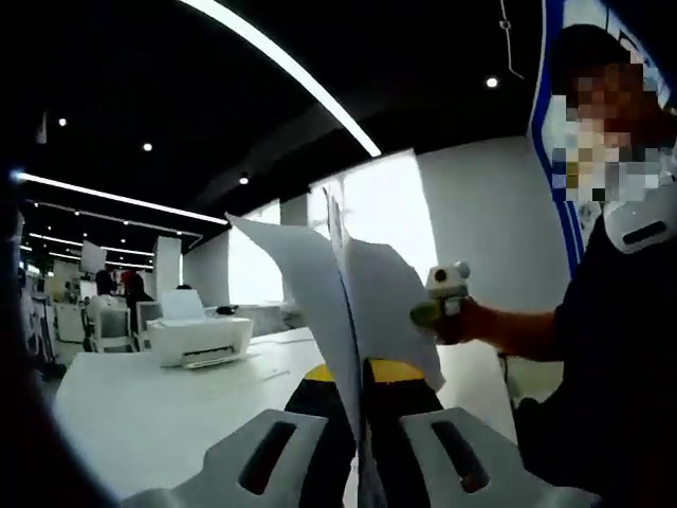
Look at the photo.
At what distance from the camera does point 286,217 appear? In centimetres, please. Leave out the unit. 361
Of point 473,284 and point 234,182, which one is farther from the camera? point 234,182
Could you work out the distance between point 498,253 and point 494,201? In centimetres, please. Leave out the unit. 61
